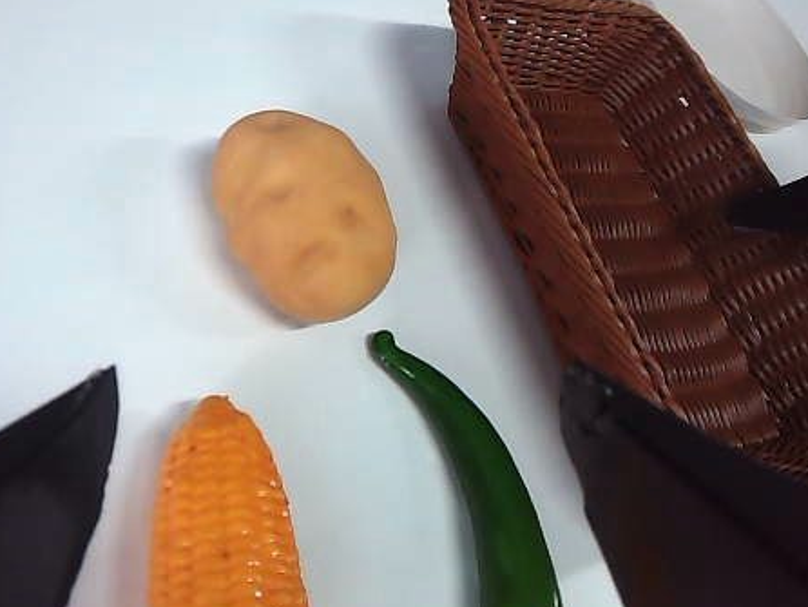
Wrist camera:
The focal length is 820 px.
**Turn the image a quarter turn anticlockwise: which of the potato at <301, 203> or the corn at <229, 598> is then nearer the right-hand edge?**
the corn

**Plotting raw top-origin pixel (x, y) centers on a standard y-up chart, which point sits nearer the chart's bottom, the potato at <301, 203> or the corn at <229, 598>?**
the potato

